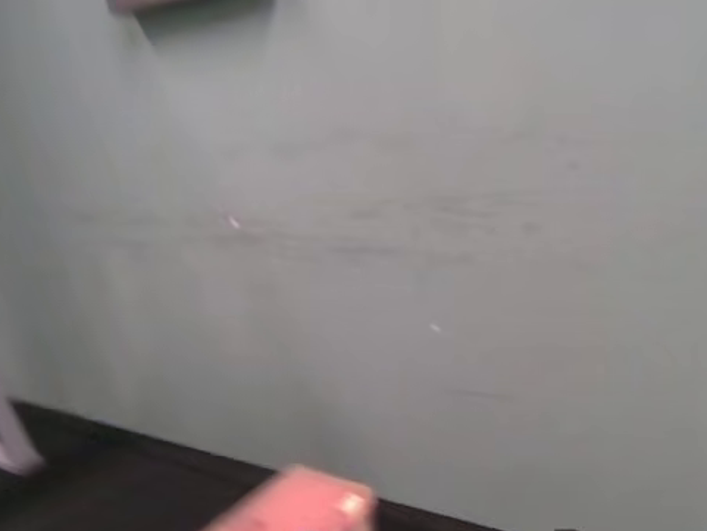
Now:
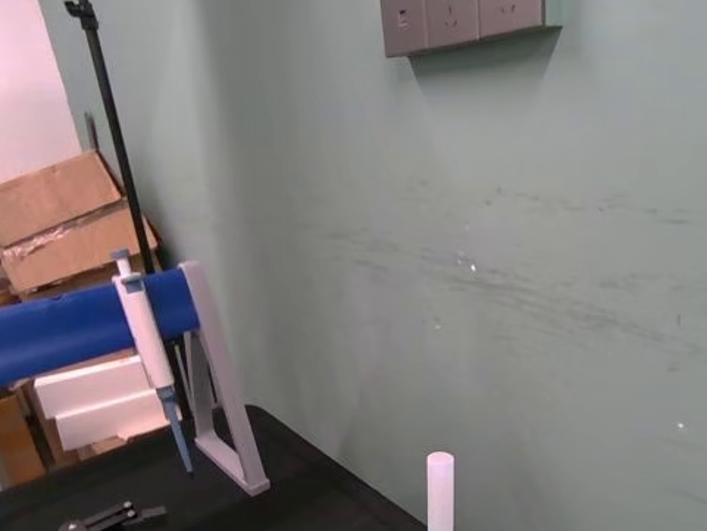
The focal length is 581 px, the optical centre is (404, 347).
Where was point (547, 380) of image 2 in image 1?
[320, 317]
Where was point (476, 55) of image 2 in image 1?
[205, 11]
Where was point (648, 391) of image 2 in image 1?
[405, 304]
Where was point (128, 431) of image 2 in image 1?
out of view
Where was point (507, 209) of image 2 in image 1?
[257, 159]
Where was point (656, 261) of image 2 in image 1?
[391, 184]
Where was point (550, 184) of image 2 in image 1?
[292, 129]
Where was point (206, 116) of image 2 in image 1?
out of view
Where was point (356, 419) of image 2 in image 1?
[140, 414]
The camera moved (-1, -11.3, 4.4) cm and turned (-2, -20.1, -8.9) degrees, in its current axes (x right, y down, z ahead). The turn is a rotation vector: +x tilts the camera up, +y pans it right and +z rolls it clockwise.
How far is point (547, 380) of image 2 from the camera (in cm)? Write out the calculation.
Same point in image 1: (320, 317)
Lens distortion: small
Corrected for the turn = (320, 317) rotated by (2, 20.1, 8.9) degrees = (533, 299)
Shift in y = 299 − 380 = -81 px
Pixels from centre = 299 − 347 = -48 px
Depth = (focal length × move down − pixels from centre × move ahead) ÷ shift = (581 × (-11.3) − (-48) × 4.4) ÷ (-81) = (-6565.3 − (-211.2)) ÷ (-81) = -6354.1 ÷ (-81) = 78.4 cm
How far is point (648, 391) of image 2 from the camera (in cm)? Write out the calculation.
Same point in image 1: (405, 304)
Lens distortion: small
Corrected for the turn = (405, 304) rotated by (2, 20.1, 8.9) degrees = (626, 297)
Shift in y = 297 − 391 = -94 px
Pixels from centre = 297 − 347 = -50 px
Depth = (focal length × move down − pixels from centre × move ahead) ÷ shift = (581 × (-11.3) − (-50) × 4.4) ÷ (-94) = (-6565.3 − (-220)) ÷ (-94) = -6345.3 ÷ (-94) = 67.5 cm
